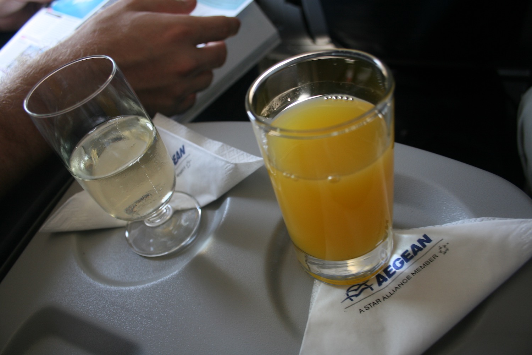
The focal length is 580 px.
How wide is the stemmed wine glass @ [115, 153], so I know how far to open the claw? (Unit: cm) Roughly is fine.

5 centimeters

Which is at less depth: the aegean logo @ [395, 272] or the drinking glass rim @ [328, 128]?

the drinking glass rim

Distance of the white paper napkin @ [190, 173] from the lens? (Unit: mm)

354 millimeters

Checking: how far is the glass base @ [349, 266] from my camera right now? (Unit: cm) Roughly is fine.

28 centimeters

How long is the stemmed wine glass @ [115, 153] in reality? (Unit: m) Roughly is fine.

0.12 meters

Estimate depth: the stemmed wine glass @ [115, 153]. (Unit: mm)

310 millimeters

